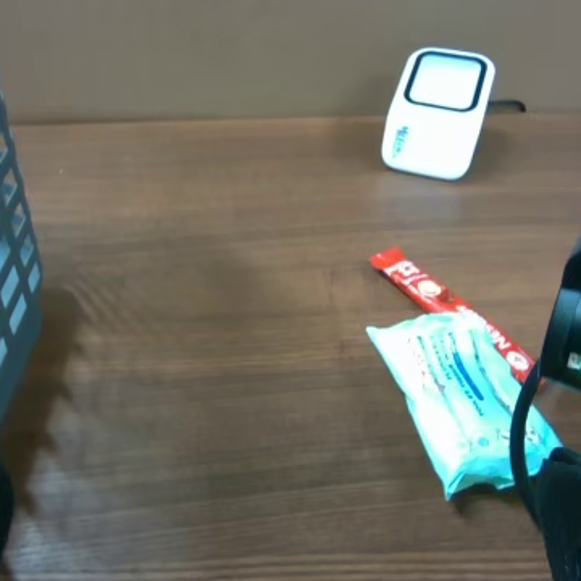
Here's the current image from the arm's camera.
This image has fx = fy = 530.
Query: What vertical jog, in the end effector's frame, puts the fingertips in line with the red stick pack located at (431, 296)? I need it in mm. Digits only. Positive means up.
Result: -104
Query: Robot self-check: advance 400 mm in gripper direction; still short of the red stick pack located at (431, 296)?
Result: nope
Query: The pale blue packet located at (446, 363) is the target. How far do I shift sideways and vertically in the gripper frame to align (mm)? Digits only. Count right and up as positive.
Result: [104, -114]
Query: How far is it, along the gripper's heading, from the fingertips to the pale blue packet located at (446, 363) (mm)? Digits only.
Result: 207
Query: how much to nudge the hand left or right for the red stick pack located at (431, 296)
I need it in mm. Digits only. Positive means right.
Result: 113
